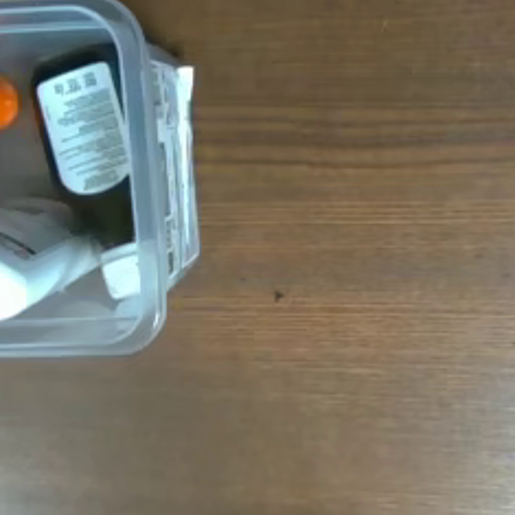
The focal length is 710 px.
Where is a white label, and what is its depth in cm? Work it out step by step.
Position in the image: (84, 121)
Edge pixels: (71, 72), (103, 189)
Size in pixels = √((103 − 71)² + (189 − 72)²) = 121 px
True size ≈ 5.4 cm
Distance from the camera = focal length × true size ÷ size in pixels = 710 × 5.4 ÷ 121 = 31.7 cm
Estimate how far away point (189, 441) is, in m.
0.382
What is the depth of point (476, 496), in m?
0.366
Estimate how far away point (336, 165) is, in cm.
34.6
